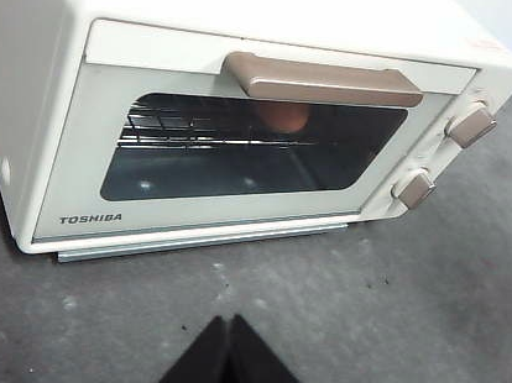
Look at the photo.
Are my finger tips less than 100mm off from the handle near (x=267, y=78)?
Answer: no
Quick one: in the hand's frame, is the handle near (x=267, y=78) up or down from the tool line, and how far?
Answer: 28mm up
